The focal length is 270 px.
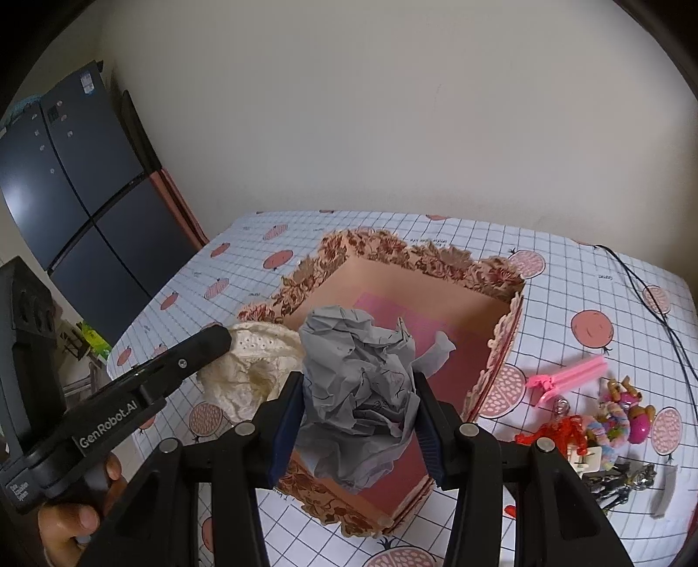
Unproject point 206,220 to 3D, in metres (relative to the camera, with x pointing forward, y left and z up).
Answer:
(1.325, 0.855, 0.505)

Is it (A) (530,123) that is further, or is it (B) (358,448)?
(A) (530,123)

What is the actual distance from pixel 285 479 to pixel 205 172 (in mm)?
1231

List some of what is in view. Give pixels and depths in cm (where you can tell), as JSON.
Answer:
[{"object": "crumpled grey paper ball", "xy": [349, 362], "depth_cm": 10.2}, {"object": "pink clip", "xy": [567, 375], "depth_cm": 20.3}, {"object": "cream cloth", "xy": [253, 371]}, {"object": "fluffy coloured ring", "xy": [616, 427]}, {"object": "pink toy", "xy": [633, 406]}, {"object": "dark fridge", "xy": [87, 196]}]

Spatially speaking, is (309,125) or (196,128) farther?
(196,128)

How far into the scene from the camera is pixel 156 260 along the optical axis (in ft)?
4.121

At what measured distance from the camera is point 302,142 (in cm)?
57.6

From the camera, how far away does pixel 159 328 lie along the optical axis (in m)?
0.543

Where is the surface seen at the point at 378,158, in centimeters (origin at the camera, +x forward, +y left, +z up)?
(50.5, -5.3, 31.8)

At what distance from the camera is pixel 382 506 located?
0.197 m

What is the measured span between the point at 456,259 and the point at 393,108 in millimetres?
364

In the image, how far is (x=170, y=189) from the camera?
4.025ft

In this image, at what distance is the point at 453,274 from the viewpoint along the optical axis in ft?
0.843

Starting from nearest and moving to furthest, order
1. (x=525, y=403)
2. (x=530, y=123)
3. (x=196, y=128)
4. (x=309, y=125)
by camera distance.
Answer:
(x=525, y=403), (x=530, y=123), (x=309, y=125), (x=196, y=128)

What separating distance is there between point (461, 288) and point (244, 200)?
94.6cm

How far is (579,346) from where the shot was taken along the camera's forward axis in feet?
0.771

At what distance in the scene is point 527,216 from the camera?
40.4 cm

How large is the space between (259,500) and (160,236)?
1588 millimetres
